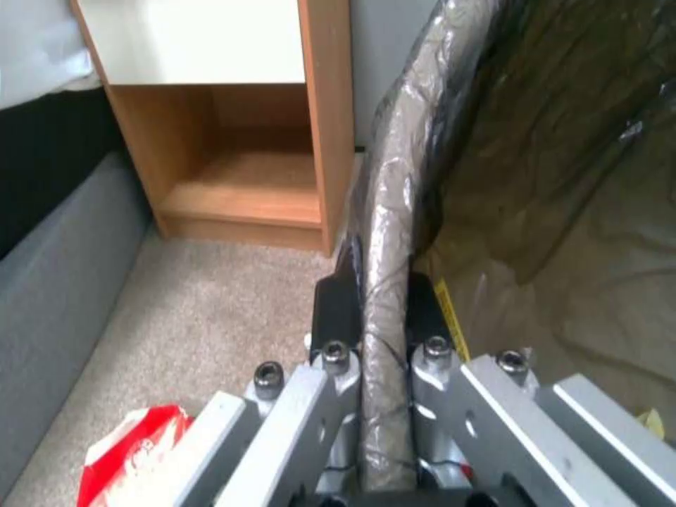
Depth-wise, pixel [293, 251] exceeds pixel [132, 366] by 14 cm.
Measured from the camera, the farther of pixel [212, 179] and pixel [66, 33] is pixel [212, 179].
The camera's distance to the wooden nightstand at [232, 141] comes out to 88 cm.
